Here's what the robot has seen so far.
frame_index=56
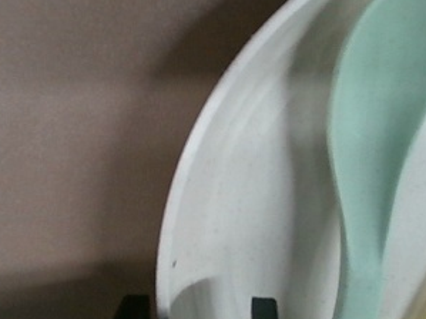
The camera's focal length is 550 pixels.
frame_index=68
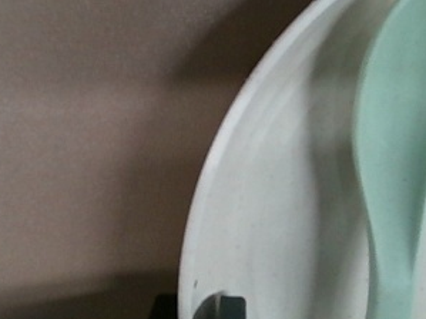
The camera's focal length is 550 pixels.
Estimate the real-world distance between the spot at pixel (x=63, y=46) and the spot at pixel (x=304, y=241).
3.6 inches.
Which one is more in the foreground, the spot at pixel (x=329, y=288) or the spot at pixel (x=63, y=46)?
The spot at pixel (x=63, y=46).
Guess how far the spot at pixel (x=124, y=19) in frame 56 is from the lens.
6.1 inches.
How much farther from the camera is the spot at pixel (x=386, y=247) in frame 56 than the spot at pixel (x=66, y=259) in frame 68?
1.4 inches.
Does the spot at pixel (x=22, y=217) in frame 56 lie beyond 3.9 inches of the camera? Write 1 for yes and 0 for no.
1
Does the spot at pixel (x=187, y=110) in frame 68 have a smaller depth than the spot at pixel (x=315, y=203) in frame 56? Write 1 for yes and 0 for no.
1
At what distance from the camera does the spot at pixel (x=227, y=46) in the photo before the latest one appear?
6.5 inches.
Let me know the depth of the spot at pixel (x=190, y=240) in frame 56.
6.4 inches.
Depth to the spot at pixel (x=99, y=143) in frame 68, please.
5.9 inches.
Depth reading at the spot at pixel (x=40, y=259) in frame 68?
6.0 inches.
